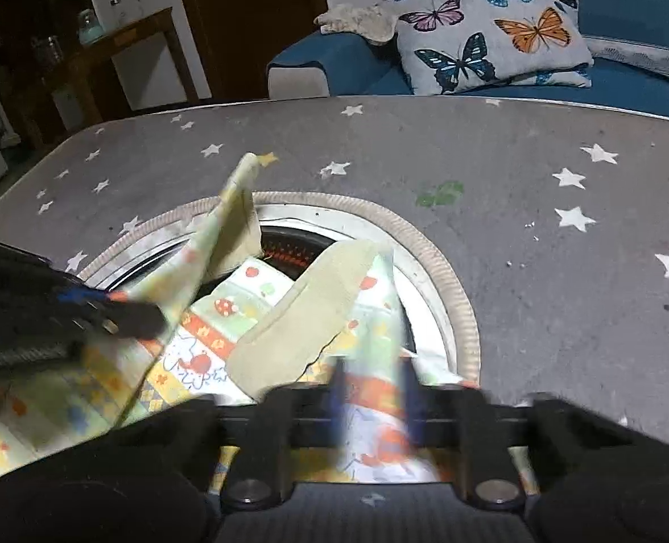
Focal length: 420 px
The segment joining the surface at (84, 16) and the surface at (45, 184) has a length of 241 cm.
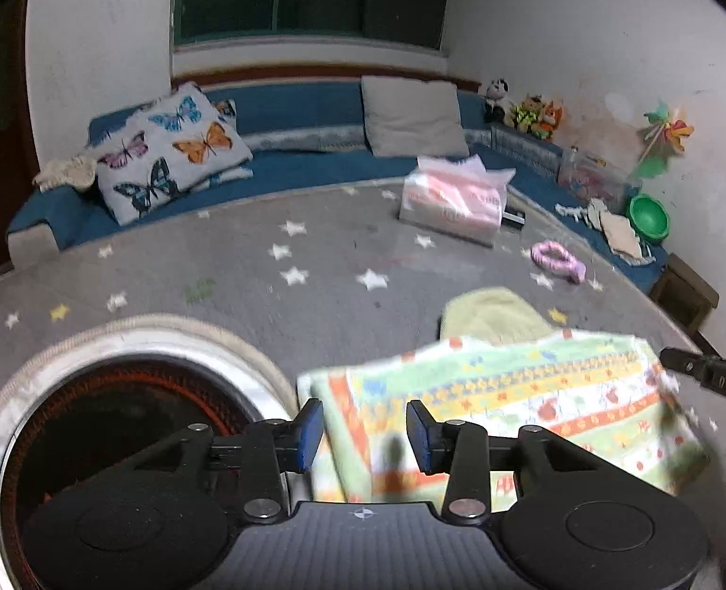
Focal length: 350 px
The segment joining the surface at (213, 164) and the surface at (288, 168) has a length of 34 cm.
